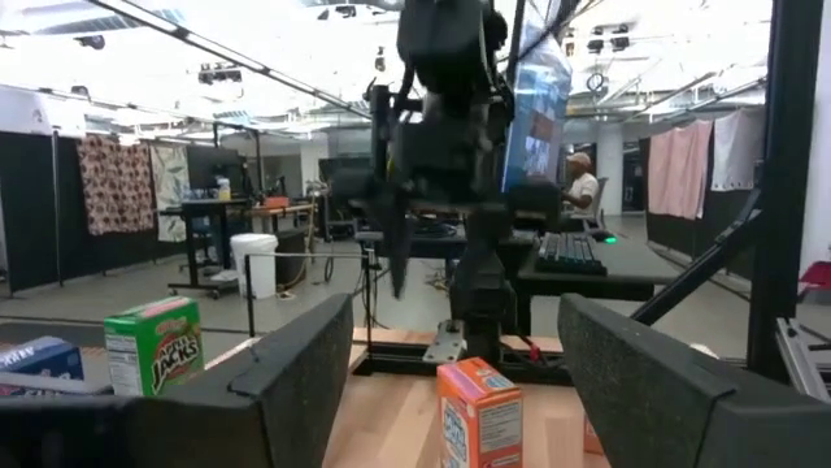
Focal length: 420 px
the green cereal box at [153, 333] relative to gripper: 25.9 centimeters left; 16.2 centimeters down; 23.9 centimeters forward
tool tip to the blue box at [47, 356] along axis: 15.7 centimeters
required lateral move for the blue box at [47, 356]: left
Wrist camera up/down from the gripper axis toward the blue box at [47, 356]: down
